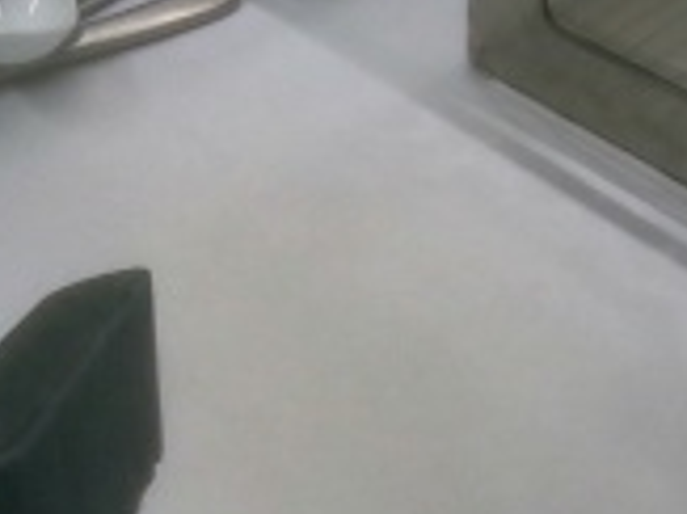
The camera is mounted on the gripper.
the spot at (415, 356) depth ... 0.230 metres
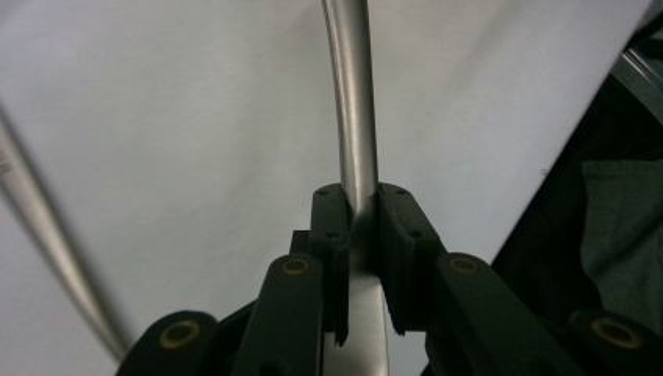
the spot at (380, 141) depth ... 0.153 metres
